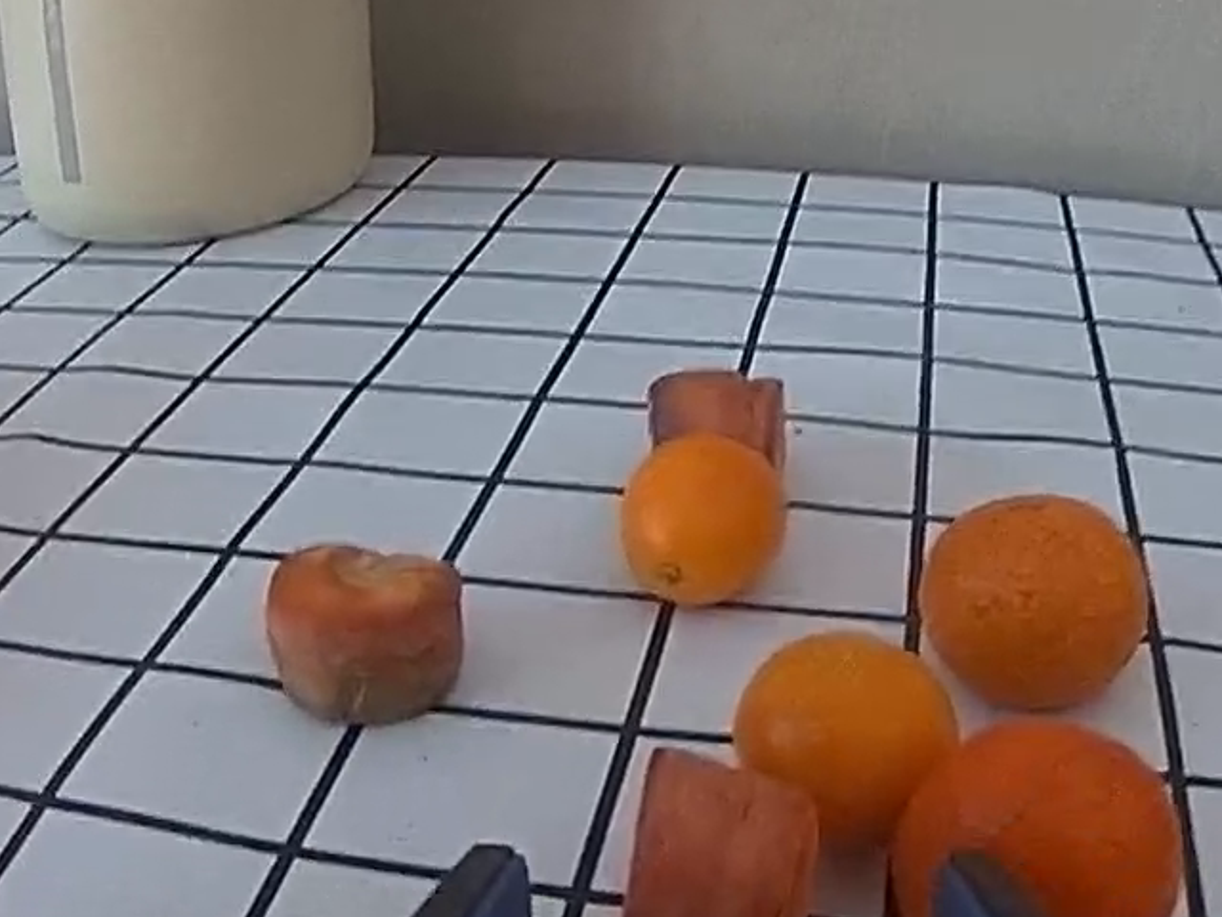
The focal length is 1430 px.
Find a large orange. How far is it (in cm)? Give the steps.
Pixel: (1032, 585)
Opposite edges: (921, 602), (1148, 602)
Size in the image = 1148 - 921 = 227 px
Physical size: about 4.0 cm
Distance = focal length * physical size / size in the image = 1430 * 4.0 / 227 = 25.2 cm
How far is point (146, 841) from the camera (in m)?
0.217
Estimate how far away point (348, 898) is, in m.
0.209
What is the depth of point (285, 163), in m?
0.456
